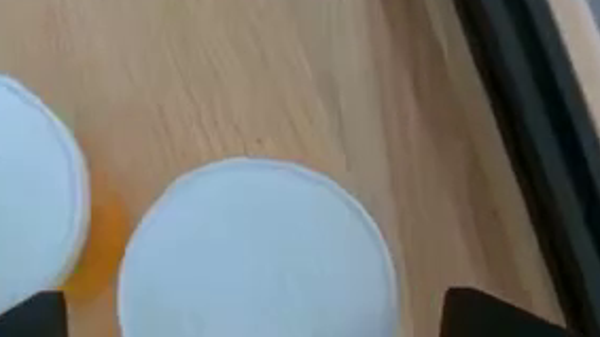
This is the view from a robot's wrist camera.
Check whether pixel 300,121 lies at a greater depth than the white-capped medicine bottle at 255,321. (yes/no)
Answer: Yes.
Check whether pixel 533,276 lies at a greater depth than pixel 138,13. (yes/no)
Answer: Yes.
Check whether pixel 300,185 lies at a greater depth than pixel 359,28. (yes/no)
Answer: No.
